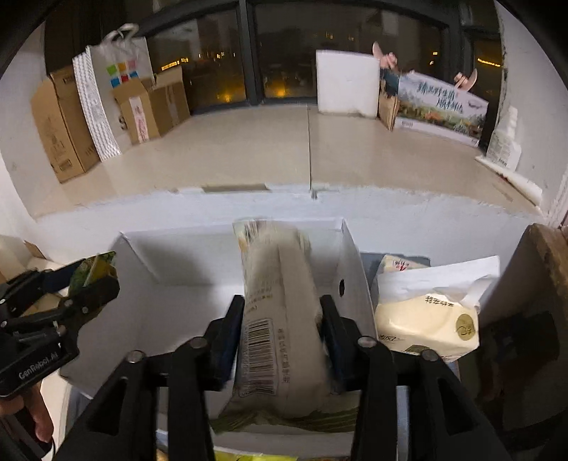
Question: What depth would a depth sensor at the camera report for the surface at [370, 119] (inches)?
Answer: About 18.2 inches.

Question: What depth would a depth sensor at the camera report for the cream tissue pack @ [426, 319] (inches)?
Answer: About 6.6 inches.

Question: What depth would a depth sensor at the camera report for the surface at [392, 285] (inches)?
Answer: About 6.6 inches.

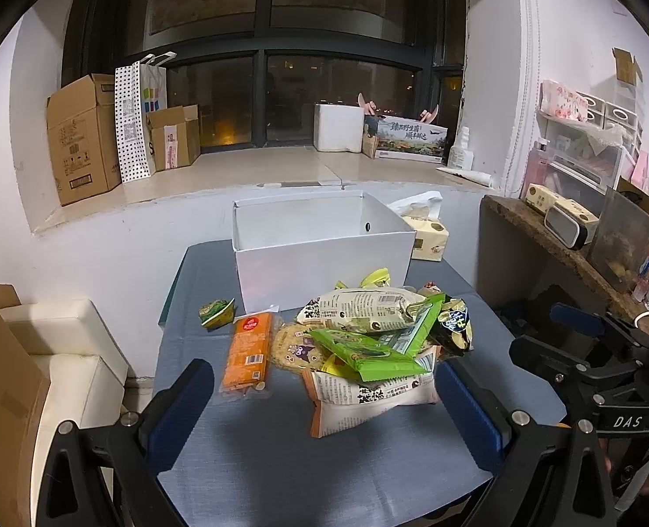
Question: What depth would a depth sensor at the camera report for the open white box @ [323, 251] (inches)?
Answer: About 15.2 inches.

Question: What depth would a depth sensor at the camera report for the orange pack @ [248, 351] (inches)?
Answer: About 12.6 inches.

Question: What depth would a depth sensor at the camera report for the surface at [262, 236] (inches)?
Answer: About 22.1 inches.

